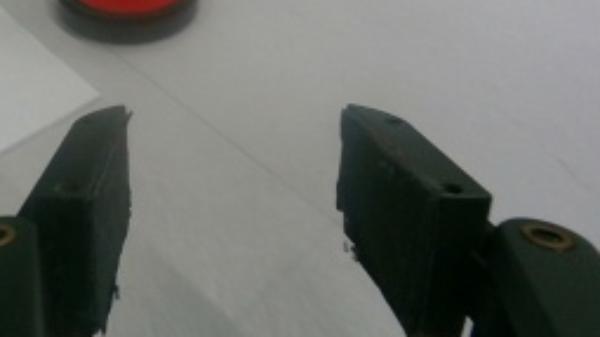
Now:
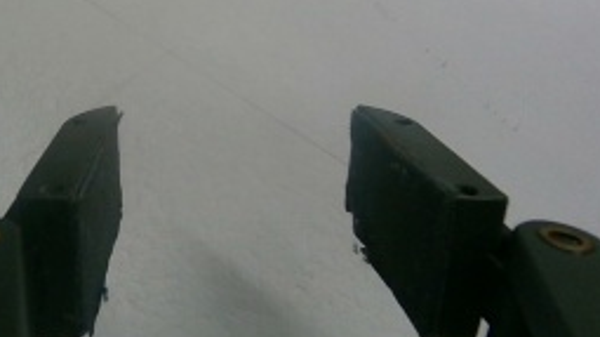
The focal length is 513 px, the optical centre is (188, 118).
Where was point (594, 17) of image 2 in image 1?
out of view
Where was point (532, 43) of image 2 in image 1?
out of view
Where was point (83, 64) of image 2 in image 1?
[239, 233]
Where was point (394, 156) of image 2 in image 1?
on the gripper
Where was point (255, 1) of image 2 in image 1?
hidden
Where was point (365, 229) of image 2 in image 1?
on the gripper
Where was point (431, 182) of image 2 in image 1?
on the gripper
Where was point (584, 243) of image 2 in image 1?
on the gripper
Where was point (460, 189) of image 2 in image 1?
on the gripper
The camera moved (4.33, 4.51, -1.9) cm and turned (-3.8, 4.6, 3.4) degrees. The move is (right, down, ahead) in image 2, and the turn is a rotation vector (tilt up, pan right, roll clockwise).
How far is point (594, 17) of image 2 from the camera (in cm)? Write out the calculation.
Match in image 1: out of view, so can't triangulate
Depth ≈ 22.5 cm
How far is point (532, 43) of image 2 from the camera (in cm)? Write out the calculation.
Match in image 1: out of view, so can't triangulate
Depth ≈ 21.1 cm
